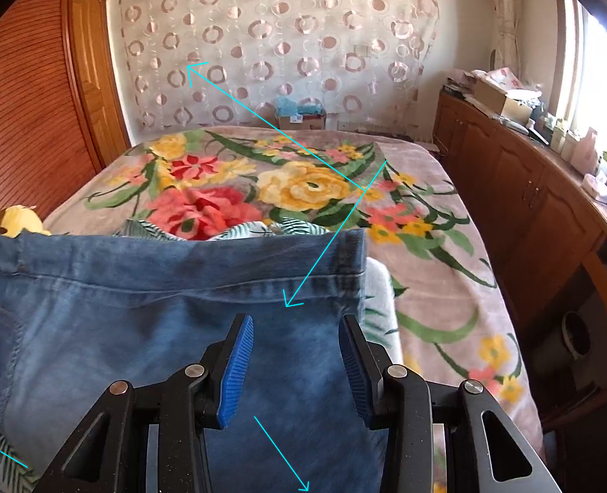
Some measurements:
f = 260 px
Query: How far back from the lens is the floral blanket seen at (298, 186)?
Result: Approximately 32.0 in
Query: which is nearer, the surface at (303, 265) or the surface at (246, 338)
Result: The surface at (246, 338)
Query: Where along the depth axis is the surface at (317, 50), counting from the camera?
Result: Approximately 54.4 in
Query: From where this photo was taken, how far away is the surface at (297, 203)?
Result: Approximately 29.5 in
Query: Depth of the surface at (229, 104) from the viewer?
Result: Approximately 63.9 in
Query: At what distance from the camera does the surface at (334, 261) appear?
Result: Approximately 7.3 in
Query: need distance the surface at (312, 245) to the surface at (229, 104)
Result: Approximately 71.8 in
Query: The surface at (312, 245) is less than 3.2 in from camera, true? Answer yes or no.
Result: No
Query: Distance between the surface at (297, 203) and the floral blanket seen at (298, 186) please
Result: Approximately 3.5 in
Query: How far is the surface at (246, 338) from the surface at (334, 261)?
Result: Approximately 3.8 in
